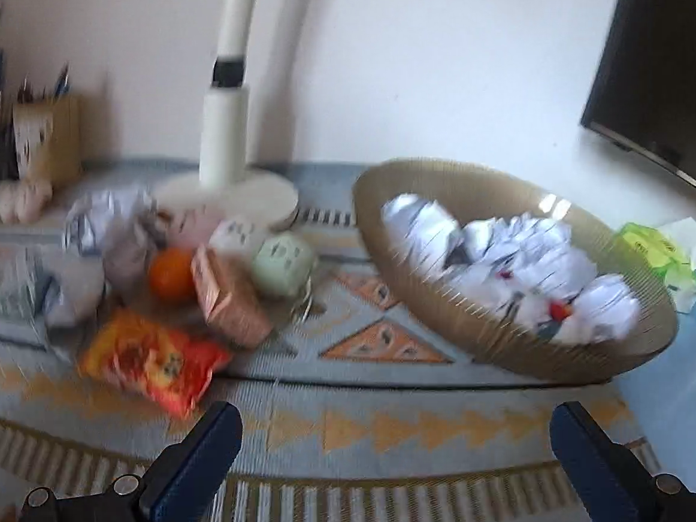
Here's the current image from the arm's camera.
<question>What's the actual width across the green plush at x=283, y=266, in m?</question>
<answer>0.040</answer>
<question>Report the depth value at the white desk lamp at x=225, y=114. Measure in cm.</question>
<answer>28.4</answer>
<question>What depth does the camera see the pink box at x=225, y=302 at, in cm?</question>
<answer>17.9</answer>
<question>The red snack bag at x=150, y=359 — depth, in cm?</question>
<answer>15.3</answer>
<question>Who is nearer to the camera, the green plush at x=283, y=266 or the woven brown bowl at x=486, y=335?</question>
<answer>woven brown bowl</answer>
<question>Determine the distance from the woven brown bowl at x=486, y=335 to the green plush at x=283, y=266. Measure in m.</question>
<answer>0.135</answer>
